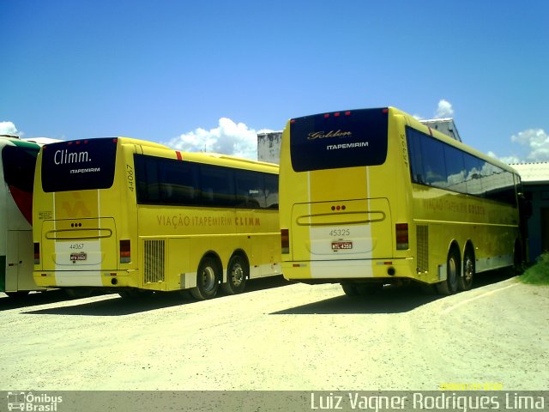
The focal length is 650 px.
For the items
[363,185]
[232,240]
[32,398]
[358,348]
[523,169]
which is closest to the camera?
[32,398]

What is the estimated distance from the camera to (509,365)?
740 cm

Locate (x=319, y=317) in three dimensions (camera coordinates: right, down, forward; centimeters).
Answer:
(80, 198, 1150)

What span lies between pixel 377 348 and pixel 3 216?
379 inches

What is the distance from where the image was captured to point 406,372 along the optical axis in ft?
23.4

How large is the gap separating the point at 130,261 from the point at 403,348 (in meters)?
6.48

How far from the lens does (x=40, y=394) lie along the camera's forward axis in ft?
21.6

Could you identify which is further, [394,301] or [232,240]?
[232,240]

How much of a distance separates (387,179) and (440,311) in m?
2.61

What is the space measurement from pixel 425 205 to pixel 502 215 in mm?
8444

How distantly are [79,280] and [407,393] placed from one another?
9.05m

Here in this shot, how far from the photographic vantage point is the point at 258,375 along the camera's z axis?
712cm

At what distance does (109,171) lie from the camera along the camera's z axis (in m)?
13.3

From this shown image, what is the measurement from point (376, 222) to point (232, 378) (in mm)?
5742

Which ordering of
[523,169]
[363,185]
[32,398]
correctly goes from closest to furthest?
[32,398]
[363,185]
[523,169]

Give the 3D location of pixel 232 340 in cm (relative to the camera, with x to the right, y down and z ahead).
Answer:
(-60, 195, 940)

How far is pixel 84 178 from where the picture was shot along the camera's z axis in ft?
44.5

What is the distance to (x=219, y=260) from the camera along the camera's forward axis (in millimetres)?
16141

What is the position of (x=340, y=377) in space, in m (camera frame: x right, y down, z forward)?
(0.71, 1.84, 6.93)

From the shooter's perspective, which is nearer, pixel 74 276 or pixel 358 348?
pixel 358 348

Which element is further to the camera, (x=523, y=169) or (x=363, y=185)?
(x=523, y=169)

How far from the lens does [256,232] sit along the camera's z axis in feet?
58.5

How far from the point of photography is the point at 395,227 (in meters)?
11.9
